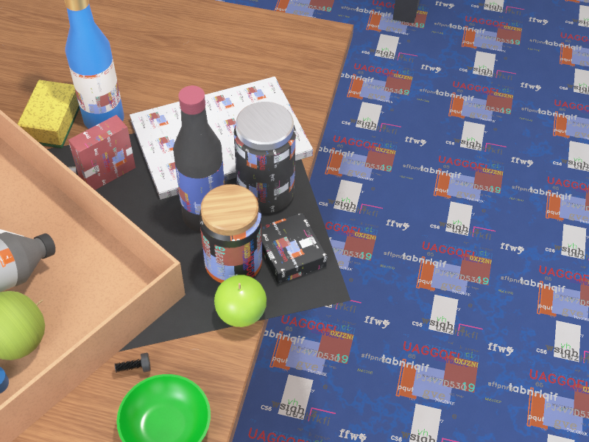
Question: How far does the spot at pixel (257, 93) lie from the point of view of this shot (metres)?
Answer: roughly 1.31 meters

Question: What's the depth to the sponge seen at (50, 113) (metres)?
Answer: roughly 1.24 meters

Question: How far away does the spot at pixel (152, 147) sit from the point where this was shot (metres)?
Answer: roughly 1.24 meters

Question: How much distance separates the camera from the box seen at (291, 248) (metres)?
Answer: roughly 1.13 meters

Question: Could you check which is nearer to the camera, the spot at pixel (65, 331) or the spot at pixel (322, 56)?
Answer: the spot at pixel (65, 331)

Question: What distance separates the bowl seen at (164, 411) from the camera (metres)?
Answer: roughly 1.02 meters

